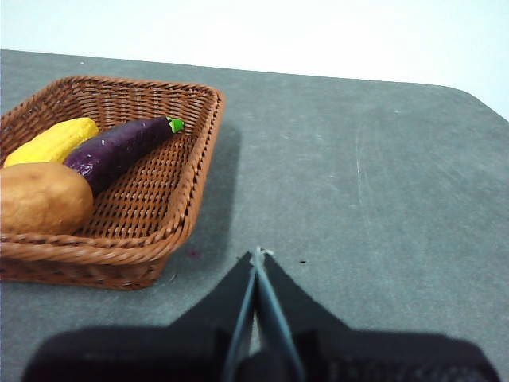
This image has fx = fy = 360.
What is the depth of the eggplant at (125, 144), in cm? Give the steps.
Physical size ≈ 3.9 cm
Edges: (112, 127), (137, 161)
Size in the image = √((137 − 112)² + (161 − 127)²) = 42 px
Distance = focal length × physical size ÷ size in the image = 360 × 3.9 ÷ 42 = 33.4 cm
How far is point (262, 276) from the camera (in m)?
0.105
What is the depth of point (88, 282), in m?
0.238
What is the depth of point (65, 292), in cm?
25.1
